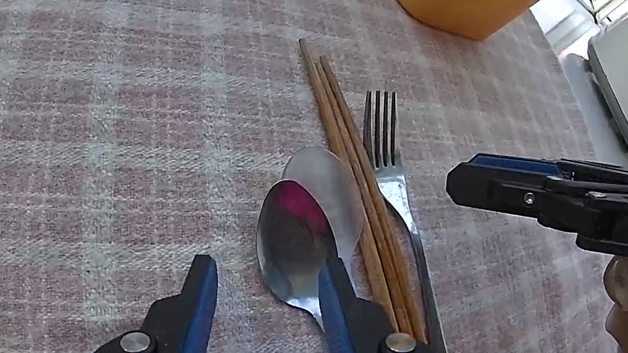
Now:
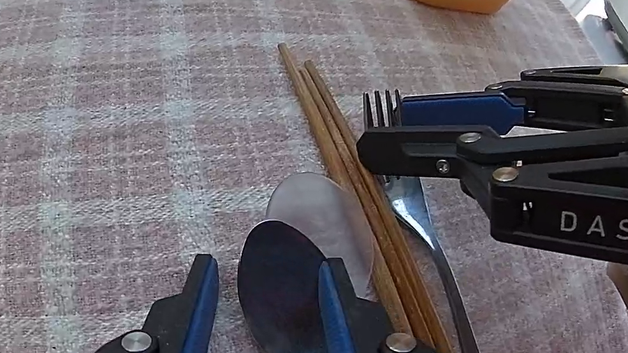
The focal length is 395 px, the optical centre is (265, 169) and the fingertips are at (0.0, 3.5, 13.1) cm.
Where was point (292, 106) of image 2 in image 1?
[306, 93]
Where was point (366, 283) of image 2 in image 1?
[354, 246]
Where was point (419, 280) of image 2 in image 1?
[396, 250]
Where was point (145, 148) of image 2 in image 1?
[183, 108]
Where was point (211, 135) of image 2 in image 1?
[239, 106]
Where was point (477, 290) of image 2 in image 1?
[441, 268]
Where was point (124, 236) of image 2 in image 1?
[161, 179]
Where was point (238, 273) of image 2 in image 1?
[254, 222]
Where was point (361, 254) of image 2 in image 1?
[353, 220]
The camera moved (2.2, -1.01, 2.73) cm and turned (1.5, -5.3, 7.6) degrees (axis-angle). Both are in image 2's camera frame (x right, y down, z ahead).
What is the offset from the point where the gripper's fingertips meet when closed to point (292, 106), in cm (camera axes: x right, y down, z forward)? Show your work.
Match in image 1: (306, 93)
Lens distortion: small
Corrected for the turn = (306, 93) rotated by (-1.5, 5.3, -7.6) degrees = (333, 96)
Shift in x = 333 - 292 = 41 px
Pixels from centre = 333 - 265 = 68 px
Depth = (focal length * move right - pixels from centre * move ahead) / shift = (395 * 2.2 - 68 * 2.73) / 41 = (869 - 185.64) / 41 = 683.36 / 41 = 16.7 cm
Right of the camera = (x - centre x) * depth / focal length = (292 - 265) * 16.7 / 395 = 1.1 cm
Down from the camera = (y - centre y) * depth / focal length = (106 - 169) * 16.7 / 395 = -2.7 cm
From the fingertips = (right, down, depth) - fingertips = (1.1, -2.7, 16.7) - (0.0, 3.5, 13.1) = (1.1, -6.2, 3.6) cm
Is that point where the fingertips would close? no
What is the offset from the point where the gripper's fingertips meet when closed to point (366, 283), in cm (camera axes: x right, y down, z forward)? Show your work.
Match in image 1: (354, 246)
Lens distortion: too large to triangulate
Estimated depth ~ 13.7 cm
Right of the camera ~ 3.7 cm
Down from the camera ~ 4.2 cm
From the fingertips = (right, down, depth) - fingertips = (3.7, 4.2, 13.7) - (0.0, 3.5, 13.1) = (3.7, 0.7, 0.6) cm
Is that point where the fingertips would close? maybe
